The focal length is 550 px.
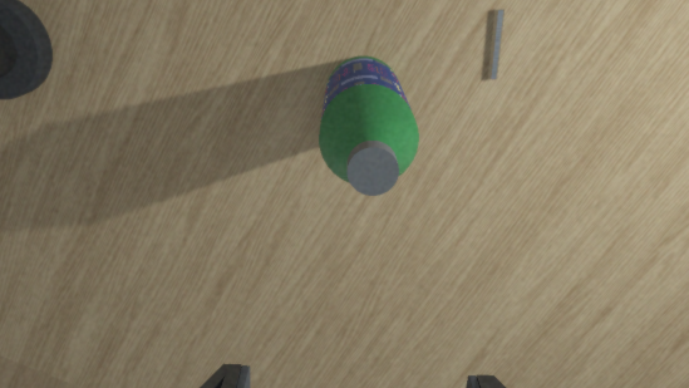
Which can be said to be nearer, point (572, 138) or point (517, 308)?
point (572, 138)

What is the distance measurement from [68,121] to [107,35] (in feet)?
0.30

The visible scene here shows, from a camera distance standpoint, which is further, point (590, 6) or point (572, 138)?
point (572, 138)

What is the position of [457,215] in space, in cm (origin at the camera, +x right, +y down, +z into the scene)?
(11.3, 2.1, 55.0)

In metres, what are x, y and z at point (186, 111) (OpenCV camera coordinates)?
(-0.146, -0.076, 0.509)

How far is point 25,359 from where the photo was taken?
2.038ft

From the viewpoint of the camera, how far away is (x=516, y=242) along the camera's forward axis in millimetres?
563

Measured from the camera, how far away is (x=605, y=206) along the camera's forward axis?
546 mm

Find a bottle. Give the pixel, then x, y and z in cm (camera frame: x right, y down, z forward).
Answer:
[367,126], at (1.4, -4.2, 33.9)

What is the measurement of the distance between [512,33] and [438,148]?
0.12 meters

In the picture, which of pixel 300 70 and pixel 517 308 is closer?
pixel 300 70

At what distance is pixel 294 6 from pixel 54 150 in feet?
0.87

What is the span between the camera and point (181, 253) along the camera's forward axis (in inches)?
22.34

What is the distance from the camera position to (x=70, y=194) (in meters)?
0.54

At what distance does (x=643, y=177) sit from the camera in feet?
1.75

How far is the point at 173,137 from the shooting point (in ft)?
1.70

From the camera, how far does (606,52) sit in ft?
1.60

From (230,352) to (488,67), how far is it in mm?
408
